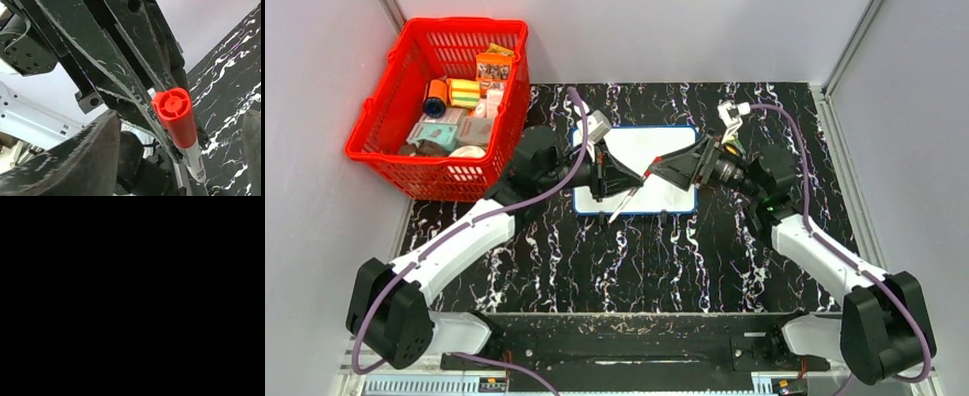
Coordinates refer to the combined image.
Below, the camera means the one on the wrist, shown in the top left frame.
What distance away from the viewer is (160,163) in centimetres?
66.1

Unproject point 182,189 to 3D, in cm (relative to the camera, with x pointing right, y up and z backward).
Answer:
(8.8, -15.0, -58.0)

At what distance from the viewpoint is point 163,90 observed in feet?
0.582

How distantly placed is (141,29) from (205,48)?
2.174 feet

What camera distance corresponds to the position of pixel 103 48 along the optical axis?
0.183 meters

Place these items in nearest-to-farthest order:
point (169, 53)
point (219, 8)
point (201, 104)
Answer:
point (169, 53), point (201, 104), point (219, 8)

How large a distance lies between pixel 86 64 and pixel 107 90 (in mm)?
18

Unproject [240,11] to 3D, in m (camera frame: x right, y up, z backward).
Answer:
(0.253, 0.200, -0.765)

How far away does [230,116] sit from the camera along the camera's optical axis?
1.960ft

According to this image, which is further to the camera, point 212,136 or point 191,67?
point 191,67

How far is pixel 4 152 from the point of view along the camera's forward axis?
1.568 meters

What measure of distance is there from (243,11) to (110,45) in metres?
0.664

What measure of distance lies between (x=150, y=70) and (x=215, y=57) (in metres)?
0.603

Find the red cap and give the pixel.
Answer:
(175, 114)

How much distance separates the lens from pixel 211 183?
0.549 metres

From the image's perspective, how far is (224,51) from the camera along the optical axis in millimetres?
730

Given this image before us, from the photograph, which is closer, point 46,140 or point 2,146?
point 46,140

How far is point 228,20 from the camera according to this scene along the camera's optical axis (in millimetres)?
777
